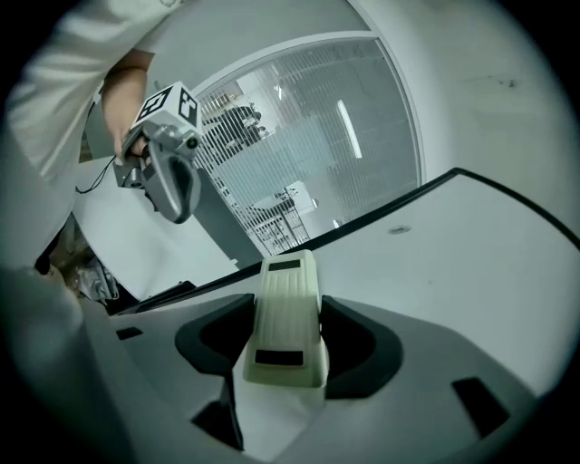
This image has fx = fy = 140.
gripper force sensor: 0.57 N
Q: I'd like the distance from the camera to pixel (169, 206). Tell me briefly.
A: 4.6 inches from the camera.
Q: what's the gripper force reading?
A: 0.57 N
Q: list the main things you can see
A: Gripper jaws, pale ribbed object, white tables, handheld device, person's arm, window with blinds
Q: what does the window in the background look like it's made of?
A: It looks like glass, with slatted blinds across part of it.
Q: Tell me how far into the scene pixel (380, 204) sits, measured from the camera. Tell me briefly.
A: 35.6 inches.
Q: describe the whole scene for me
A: A fisheye view of an office-like room with white tables and a large window with blinds. Dark gripper jaws are on either side of a pale, ribbed object near the bottom. At the upper left, a person in a light top is holding a grey device with black-and-white square markers on it.
